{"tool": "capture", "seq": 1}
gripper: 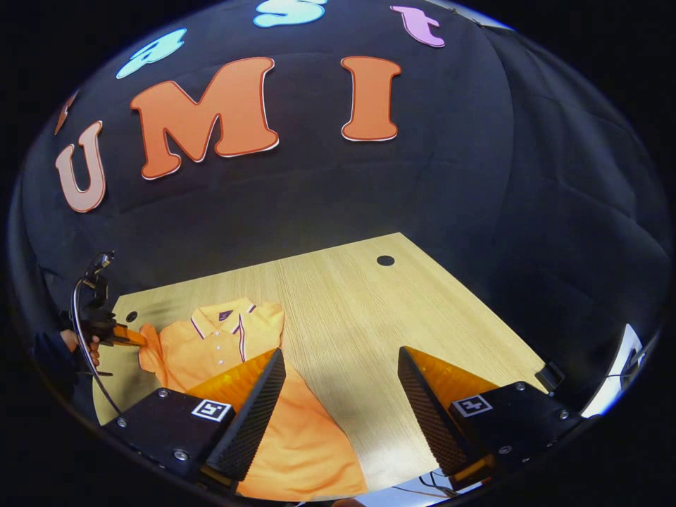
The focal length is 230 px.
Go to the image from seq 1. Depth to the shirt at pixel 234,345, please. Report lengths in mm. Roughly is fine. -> 386
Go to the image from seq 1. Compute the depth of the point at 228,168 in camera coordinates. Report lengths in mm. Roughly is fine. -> 457
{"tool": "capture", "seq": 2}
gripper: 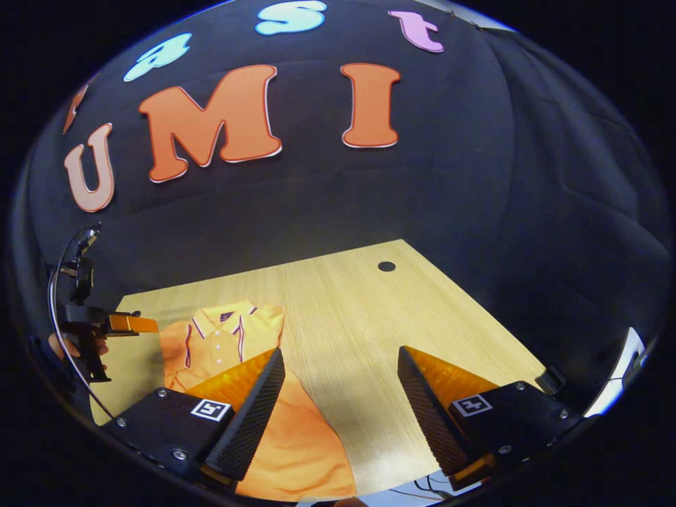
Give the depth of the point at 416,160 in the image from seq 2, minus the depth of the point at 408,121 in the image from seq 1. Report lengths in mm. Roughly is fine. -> 95
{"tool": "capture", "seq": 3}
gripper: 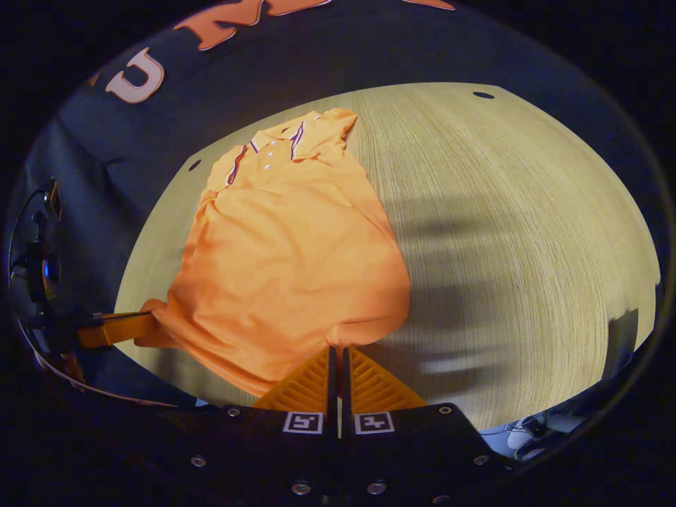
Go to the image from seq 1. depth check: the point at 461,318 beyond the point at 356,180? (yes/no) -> no
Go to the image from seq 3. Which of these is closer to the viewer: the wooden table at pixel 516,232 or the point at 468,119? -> wooden table at pixel 516,232
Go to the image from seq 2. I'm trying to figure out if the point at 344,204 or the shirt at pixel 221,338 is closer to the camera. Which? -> shirt at pixel 221,338
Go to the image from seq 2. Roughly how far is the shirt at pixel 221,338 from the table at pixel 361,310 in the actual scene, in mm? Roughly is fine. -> 319
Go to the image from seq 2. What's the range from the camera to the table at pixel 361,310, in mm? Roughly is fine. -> 483
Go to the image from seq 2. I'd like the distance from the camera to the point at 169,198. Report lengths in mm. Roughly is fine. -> 456
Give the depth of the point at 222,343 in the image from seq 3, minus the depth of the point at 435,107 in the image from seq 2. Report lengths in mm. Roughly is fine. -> -316
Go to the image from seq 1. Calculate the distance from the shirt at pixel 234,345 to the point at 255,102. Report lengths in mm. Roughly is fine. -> 592
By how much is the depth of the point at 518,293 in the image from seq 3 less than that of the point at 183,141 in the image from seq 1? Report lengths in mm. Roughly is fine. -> 234
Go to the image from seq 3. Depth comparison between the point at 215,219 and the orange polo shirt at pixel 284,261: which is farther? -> point at 215,219
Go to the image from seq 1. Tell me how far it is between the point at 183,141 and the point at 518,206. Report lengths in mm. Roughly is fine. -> 1119
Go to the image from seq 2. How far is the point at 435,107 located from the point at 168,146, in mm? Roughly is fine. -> 740
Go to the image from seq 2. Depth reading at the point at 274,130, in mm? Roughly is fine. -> 447
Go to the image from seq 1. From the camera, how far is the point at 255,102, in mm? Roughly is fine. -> 369
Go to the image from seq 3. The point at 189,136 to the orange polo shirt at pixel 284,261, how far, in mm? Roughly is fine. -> 766
